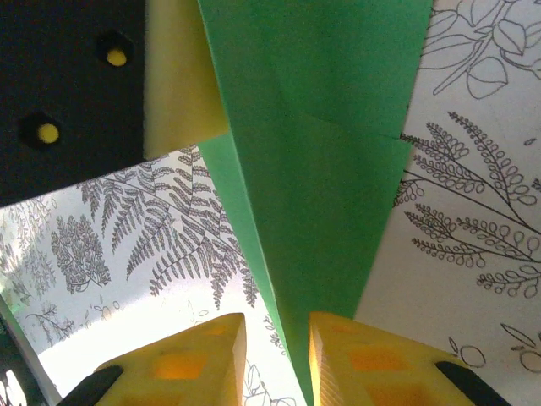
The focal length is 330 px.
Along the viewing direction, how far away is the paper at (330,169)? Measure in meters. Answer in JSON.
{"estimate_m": 0.096}
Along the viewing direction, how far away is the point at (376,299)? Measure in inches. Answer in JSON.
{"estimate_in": 4.0}
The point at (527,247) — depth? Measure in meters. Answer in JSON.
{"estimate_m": 0.079}
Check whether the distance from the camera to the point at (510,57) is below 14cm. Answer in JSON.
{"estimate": true}
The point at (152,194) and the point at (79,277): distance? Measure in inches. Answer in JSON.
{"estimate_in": 3.8}
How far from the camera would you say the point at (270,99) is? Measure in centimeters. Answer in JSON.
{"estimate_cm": 8.9}
